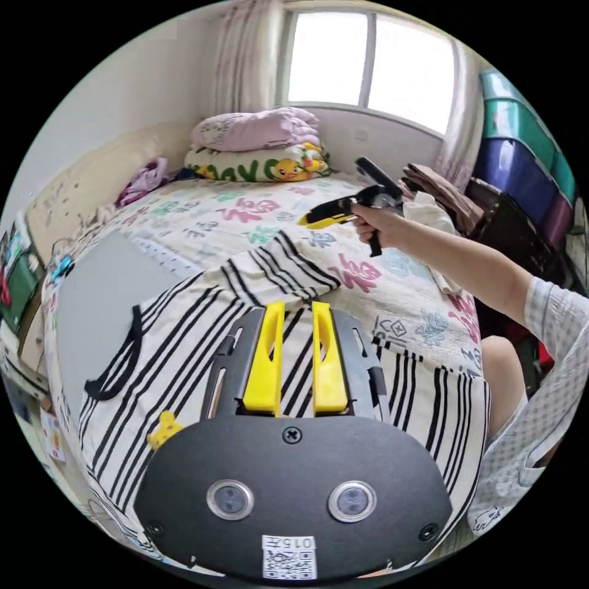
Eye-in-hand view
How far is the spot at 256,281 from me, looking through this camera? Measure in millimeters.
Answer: Depth: 320mm.
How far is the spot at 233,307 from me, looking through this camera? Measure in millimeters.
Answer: Depth: 271mm.
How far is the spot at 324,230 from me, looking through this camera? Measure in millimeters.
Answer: Depth: 451mm.
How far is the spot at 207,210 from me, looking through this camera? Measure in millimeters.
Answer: Depth: 542mm.
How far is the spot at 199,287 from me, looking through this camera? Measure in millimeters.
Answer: Depth: 294mm.
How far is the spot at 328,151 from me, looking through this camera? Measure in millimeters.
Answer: Depth: 1008mm.
